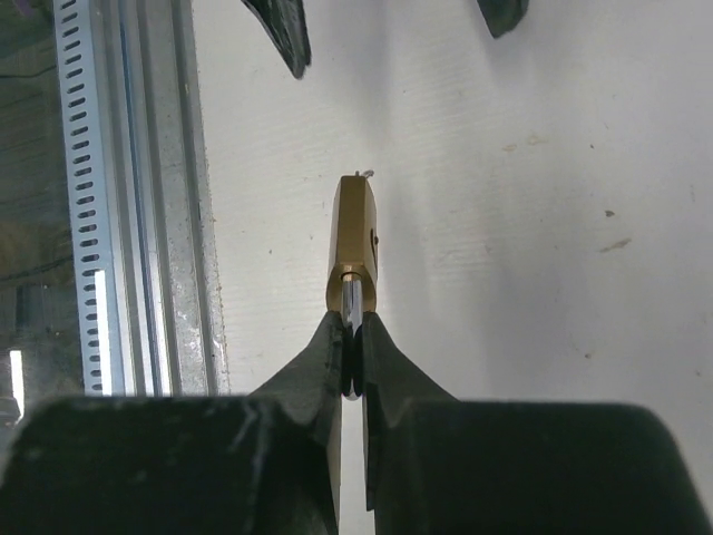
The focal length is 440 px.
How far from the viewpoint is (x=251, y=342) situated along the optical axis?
27.5cm

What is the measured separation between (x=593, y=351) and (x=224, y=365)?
21.8 centimetres

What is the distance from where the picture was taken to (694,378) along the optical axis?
0.205 metres

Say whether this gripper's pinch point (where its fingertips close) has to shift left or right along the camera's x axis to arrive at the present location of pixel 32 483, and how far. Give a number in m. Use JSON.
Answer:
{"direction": "left", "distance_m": 0.022}

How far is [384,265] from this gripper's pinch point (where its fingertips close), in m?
0.105

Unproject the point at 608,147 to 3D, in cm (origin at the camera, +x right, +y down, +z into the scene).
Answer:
(12.6, -6.2, 21.7)

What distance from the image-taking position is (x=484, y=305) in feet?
0.767

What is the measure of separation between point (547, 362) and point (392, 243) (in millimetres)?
104

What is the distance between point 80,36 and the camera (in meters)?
0.323

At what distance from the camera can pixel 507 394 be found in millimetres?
230

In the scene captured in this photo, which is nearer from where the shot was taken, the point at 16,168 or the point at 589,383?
the point at 589,383

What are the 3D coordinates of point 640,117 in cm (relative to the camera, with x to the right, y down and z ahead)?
(14.0, -7.6, 21.3)

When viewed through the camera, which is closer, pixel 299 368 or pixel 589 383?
pixel 299 368

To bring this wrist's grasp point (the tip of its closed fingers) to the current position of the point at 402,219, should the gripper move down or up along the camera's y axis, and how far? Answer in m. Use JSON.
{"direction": "up", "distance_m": 0.047}

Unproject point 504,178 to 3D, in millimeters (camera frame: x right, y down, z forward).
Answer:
(78, -49, 232)

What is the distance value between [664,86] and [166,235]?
30.3 cm

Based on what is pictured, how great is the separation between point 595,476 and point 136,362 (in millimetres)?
329

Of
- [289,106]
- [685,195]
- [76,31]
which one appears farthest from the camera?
[76,31]

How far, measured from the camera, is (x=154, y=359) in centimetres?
30.1

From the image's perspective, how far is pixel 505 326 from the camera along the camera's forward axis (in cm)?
23.0

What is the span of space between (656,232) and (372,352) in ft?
0.596

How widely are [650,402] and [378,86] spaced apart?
221mm

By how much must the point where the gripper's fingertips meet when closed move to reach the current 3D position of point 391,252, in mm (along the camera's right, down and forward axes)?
(21, -28, 100)

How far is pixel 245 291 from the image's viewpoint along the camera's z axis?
0.278m

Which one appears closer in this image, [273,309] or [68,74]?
[273,309]

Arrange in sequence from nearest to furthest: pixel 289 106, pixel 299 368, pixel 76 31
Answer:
pixel 299 368
pixel 289 106
pixel 76 31

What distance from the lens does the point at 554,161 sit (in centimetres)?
22.4
